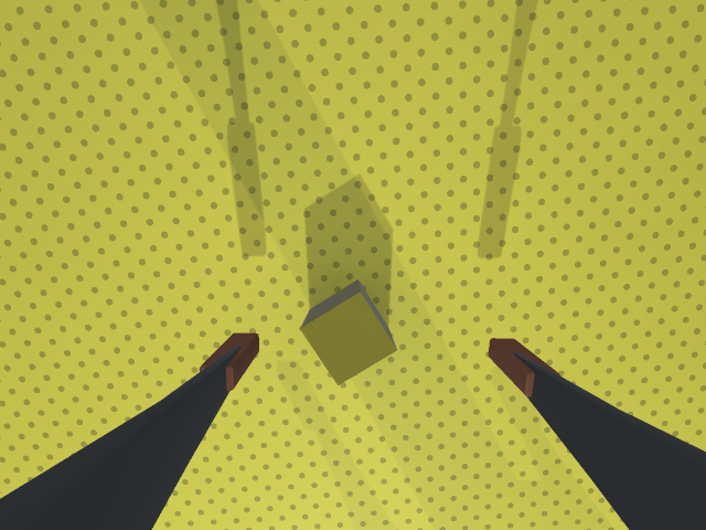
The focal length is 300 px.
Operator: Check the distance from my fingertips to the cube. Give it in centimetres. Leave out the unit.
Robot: 1.4
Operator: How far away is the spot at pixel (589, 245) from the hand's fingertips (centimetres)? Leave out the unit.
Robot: 11.4
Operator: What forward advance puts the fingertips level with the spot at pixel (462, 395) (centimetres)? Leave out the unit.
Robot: 2.2
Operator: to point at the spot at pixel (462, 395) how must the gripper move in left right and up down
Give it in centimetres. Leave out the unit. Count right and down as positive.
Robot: 4.7, 3.8
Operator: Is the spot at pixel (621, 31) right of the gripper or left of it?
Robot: right
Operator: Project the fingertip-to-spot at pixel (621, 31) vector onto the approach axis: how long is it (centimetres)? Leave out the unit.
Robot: 3.1
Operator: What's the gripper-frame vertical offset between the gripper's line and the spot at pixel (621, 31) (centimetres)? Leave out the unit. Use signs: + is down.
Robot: -13.2
